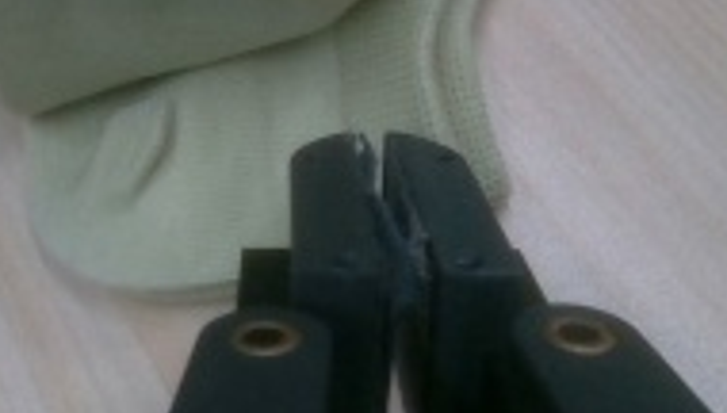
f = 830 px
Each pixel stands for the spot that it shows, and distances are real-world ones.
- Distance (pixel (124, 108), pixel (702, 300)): 9cm
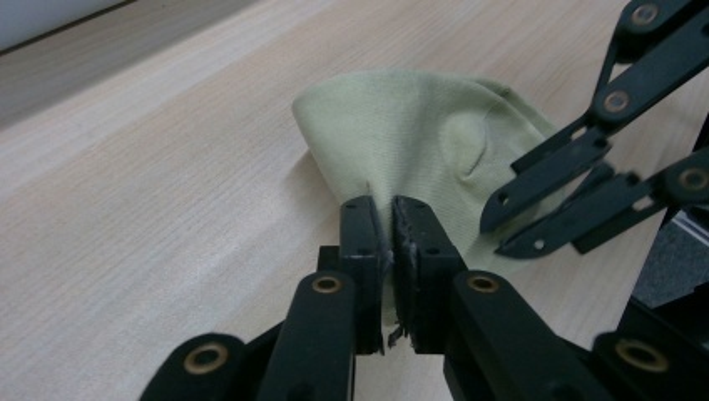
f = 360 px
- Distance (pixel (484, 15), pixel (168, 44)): 17cm
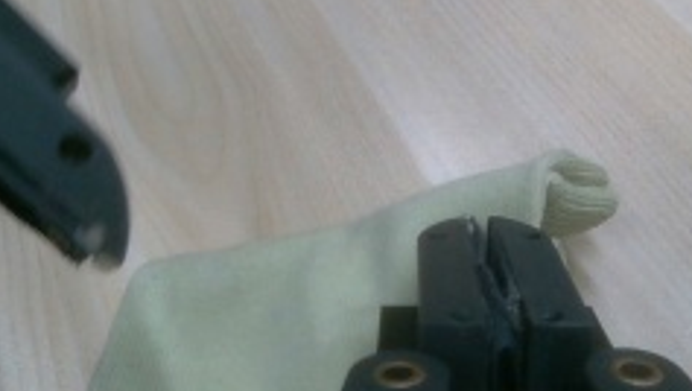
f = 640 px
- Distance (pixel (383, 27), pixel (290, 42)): 3cm
